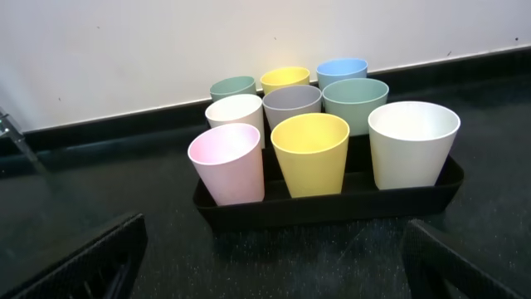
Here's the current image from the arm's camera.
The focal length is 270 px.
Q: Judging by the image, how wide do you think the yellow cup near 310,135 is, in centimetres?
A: 6.6 cm
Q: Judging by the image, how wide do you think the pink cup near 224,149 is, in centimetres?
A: 6.7 cm
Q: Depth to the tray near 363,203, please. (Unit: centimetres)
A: 26.6 cm
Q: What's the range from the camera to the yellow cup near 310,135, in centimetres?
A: 30.9 cm
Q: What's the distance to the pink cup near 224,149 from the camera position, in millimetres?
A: 316 mm
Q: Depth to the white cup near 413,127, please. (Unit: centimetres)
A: 28.7 cm
